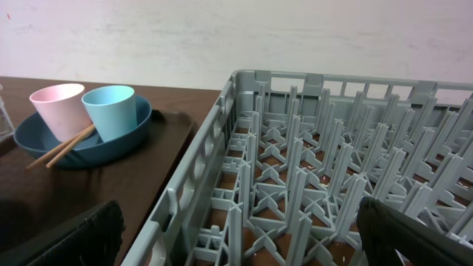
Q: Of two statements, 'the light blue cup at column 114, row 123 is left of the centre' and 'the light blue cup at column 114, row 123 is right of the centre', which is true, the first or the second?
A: the first
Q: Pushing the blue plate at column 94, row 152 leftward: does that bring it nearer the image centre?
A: no
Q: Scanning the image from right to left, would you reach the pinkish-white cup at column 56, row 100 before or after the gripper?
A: after
